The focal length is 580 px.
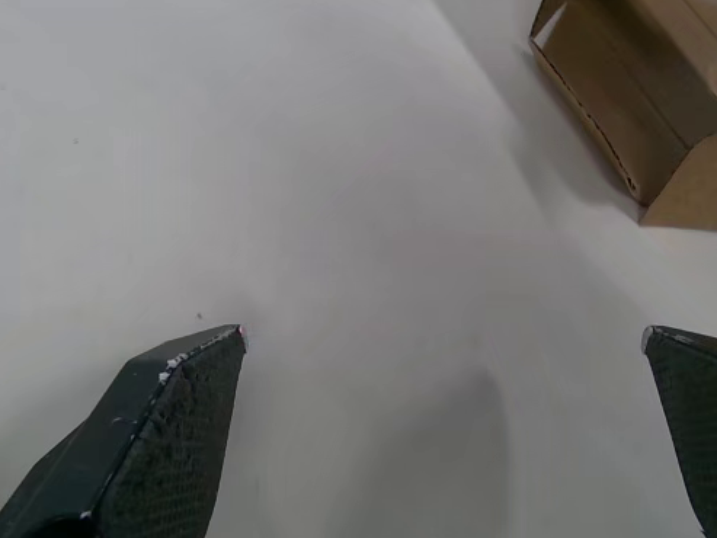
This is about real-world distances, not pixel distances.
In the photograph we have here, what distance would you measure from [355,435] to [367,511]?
0.047 feet

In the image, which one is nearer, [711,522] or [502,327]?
[711,522]

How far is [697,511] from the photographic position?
0.263ft

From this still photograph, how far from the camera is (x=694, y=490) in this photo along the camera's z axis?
0.267 feet

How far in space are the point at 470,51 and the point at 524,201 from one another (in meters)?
0.060

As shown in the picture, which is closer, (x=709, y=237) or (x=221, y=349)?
(x=221, y=349)

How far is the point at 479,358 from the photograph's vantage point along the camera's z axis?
0.123 meters

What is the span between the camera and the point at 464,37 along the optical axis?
188 millimetres

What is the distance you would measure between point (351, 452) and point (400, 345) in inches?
1.01

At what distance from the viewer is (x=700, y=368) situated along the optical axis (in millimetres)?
80

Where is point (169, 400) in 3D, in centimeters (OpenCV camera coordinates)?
(-2.3, 1.6, 6.9)

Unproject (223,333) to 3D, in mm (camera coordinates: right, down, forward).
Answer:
(-21, 10, 90)

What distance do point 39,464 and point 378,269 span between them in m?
0.084

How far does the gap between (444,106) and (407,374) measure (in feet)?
0.283

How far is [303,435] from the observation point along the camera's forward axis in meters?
0.107

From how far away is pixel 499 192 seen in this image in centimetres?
15.6

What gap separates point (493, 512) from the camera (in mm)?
105

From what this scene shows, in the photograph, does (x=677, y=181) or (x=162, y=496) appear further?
(x=677, y=181)

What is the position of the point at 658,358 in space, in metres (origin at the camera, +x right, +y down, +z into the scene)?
(0.051, 0.015, 0.094)

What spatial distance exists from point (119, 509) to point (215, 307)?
0.204ft

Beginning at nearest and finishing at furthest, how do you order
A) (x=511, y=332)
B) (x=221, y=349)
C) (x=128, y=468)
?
(x=128, y=468)
(x=221, y=349)
(x=511, y=332)

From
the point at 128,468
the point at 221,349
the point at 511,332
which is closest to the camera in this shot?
the point at 128,468

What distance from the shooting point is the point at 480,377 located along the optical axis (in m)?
0.120
